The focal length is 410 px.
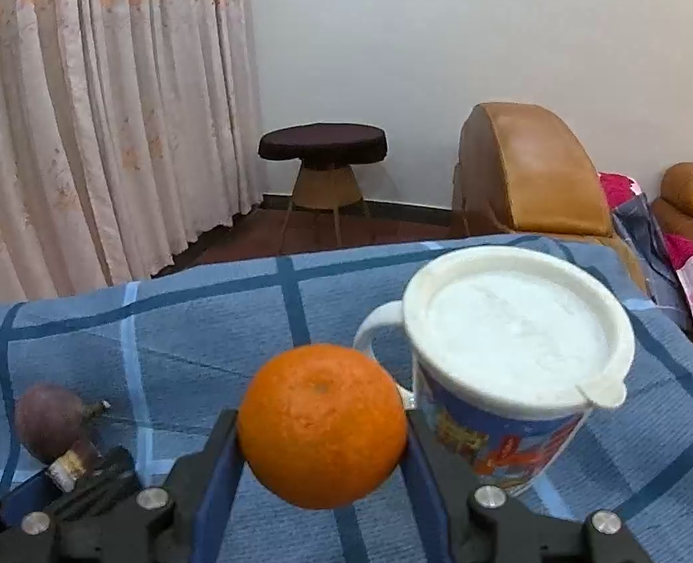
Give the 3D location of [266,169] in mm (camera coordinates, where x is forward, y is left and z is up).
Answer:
(2420, 486, 699)

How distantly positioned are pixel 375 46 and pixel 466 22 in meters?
0.523

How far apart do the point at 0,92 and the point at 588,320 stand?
4.647 feet

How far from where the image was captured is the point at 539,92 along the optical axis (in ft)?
6.201

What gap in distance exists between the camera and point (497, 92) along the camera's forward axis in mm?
1959

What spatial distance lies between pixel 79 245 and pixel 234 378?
1.257 metres

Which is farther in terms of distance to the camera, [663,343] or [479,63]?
[479,63]

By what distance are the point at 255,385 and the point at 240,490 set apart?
114mm

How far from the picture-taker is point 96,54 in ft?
3.578

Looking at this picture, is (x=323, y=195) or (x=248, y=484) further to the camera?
(x=323, y=195)

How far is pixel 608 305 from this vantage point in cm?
15.1

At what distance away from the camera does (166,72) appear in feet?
5.001

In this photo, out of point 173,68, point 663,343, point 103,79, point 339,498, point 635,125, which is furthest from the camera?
point 635,125

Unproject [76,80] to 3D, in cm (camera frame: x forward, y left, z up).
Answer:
(101.9, 87.7, 70.0)

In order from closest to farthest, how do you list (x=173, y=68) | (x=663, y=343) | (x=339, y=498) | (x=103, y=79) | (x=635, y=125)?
(x=339, y=498) → (x=663, y=343) → (x=103, y=79) → (x=173, y=68) → (x=635, y=125)

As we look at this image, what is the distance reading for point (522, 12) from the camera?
167.4cm

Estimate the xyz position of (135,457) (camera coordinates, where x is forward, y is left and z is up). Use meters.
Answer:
(0.193, 0.119, -0.098)

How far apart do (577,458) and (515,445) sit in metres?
0.084

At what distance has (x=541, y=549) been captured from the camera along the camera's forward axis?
0.198 ft

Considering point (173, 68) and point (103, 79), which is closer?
point (103, 79)

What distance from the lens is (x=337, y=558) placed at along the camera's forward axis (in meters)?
0.153

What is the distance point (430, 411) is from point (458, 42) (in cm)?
225.1

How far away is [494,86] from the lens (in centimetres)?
194.5
